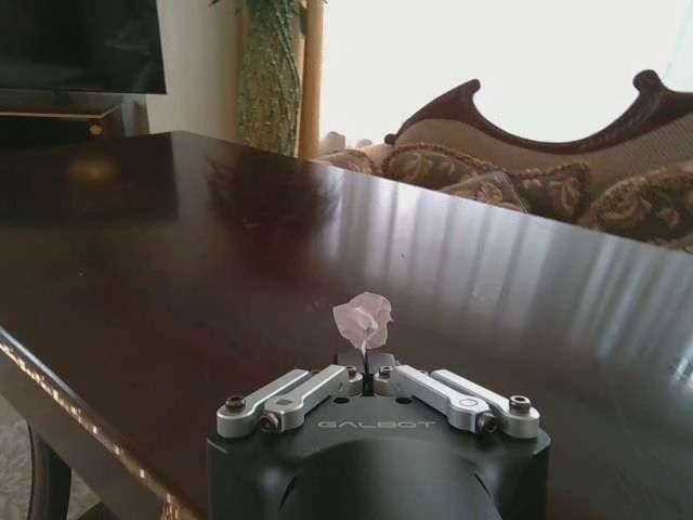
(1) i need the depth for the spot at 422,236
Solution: 0.41 m
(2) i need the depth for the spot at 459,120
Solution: 1.66 m
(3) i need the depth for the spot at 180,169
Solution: 0.55 m
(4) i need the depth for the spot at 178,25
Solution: 2.33 m
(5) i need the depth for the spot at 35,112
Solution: 1.93 m
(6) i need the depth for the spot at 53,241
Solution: 0.33 m
